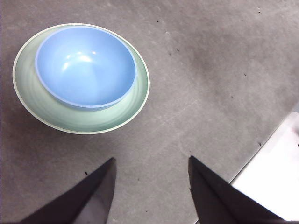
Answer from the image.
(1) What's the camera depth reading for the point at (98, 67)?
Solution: ~0.358 meters.
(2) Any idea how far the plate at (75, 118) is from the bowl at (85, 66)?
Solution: ~0.098 meters.
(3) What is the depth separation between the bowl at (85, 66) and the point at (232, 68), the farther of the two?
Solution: ~0.119 meters.
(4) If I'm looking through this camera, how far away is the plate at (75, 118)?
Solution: ~0.309 meters.
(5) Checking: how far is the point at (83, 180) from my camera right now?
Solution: ~0.095 meters.
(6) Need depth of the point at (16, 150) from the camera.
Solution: ~0.279 meters.
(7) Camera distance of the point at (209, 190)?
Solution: ~0.086 meters.
